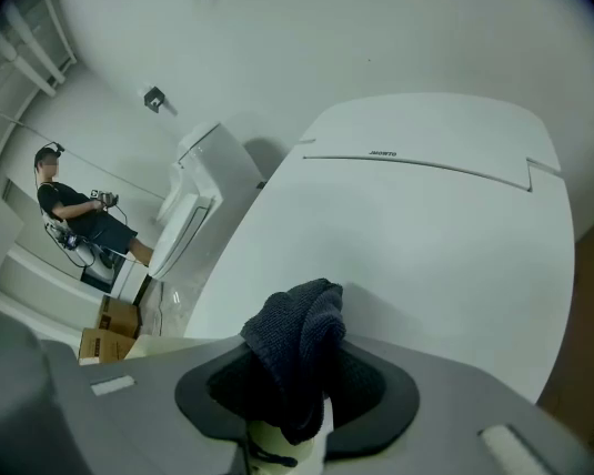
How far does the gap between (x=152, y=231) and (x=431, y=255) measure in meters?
2.698

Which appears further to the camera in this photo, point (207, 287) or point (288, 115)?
point (288, 115)

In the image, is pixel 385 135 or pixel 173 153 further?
pixel 173 153

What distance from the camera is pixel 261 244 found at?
220 mm

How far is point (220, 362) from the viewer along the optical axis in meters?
0.058

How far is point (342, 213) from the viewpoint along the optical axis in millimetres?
172

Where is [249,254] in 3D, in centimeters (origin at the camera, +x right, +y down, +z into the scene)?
(-6.6, 2.3, 22.4)

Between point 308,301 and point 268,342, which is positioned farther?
point 308,301

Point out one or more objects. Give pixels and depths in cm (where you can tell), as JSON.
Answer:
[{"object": "dark cloth", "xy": [299, 331], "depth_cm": 8.7}, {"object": "toilet brush", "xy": [274, 448]}]

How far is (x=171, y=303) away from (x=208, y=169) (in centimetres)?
140.3

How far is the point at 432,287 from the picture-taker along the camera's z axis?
96 millimetres

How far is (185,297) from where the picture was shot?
1200mm

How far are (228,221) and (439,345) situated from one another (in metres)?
0.789

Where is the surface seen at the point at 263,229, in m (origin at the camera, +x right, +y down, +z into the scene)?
(-0.047, -0.012, 0.233)

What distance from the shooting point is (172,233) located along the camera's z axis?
2.101 feet

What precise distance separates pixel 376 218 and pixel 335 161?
116mm

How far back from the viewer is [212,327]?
0.643ft

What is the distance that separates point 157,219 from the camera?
1392 mm
